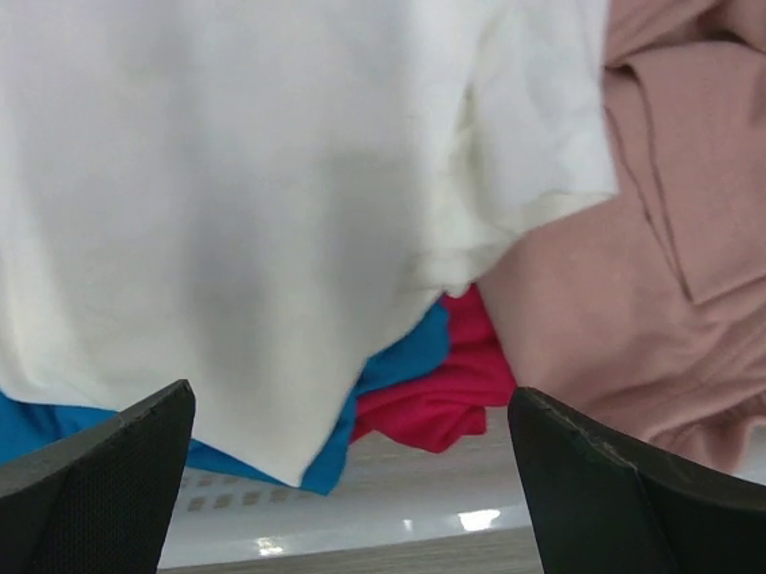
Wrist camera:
Going 70 millimetres along the direction the fingers point: short of the salmon pink t-shirt at pixel 692,270 still? Yes or no? Answer: No.
my fingertips and the white t-shirt at pixel 203,203, less than 140 millimetres apart? Yes or no? Answer: Yes.
The salmon pink t-shirt at pixel 692,270, left of the hand or right of it? Answer: Right.
